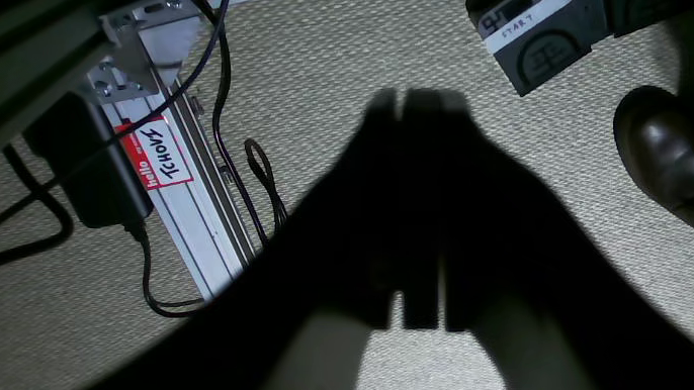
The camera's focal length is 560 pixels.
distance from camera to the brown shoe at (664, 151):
0.603m
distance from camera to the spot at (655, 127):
0.601m
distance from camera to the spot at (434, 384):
0.914m
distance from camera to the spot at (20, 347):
0.943m
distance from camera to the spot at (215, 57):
0.624m
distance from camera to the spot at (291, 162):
0.691m
